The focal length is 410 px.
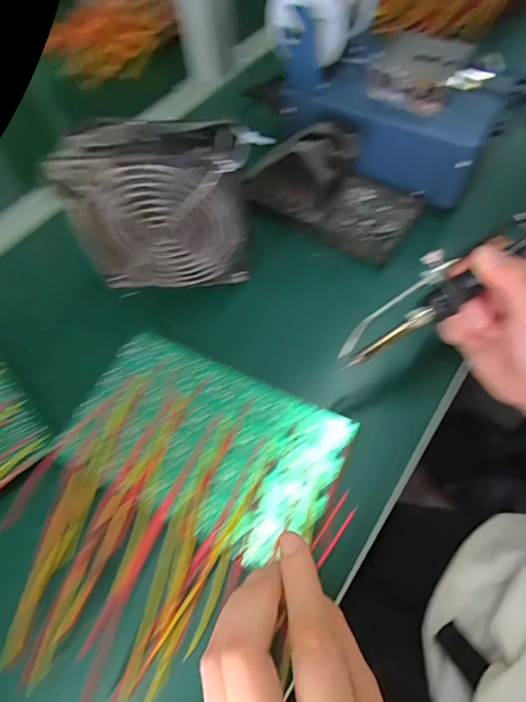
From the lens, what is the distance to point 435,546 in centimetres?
43.2

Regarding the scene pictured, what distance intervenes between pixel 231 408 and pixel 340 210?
0.706 ft

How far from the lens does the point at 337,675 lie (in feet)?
0.489

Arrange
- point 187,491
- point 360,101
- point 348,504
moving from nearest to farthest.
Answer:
point 187,491
point 348,504
point 360,101

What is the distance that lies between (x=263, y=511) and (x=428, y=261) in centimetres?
18.2

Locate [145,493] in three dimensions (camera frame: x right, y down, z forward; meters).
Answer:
(-0.074, 0.089, 0.257)

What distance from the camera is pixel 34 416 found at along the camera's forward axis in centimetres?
28.9

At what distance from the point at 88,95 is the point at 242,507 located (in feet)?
1.875

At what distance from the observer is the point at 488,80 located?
339mm

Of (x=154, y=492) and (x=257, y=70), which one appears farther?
(x=257, y=70)

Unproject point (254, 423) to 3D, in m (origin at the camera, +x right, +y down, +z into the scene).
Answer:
(-0.006, 0.049, 0.276)

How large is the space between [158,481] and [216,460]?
1.53 inches

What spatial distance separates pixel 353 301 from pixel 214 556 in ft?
0.847

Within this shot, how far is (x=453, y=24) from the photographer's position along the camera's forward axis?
58.5 centimetres

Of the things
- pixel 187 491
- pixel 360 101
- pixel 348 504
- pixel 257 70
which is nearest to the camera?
pixel 187 491

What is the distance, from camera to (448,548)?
43.4 cm

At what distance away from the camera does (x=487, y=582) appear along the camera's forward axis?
0.344 meters

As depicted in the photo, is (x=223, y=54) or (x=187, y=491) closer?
(x=187, y=491)

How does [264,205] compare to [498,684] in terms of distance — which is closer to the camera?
[498,684]

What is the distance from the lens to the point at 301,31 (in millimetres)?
335

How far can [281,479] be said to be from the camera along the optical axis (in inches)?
10.13

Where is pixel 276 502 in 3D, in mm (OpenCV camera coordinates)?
(8, 92, 250)

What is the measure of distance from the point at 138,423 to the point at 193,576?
3.98 inches
